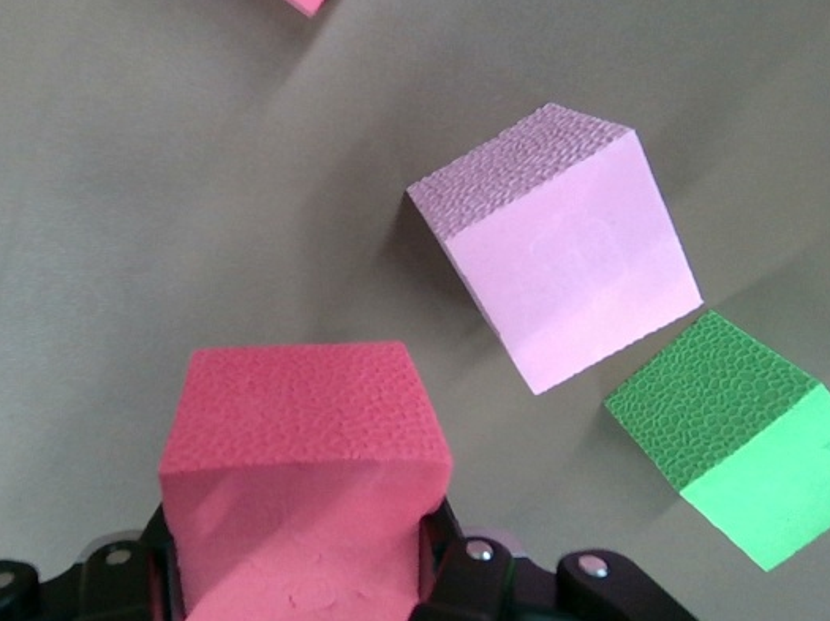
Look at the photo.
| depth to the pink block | 175mm. |
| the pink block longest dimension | 84mm. |
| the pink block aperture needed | 60mm. |
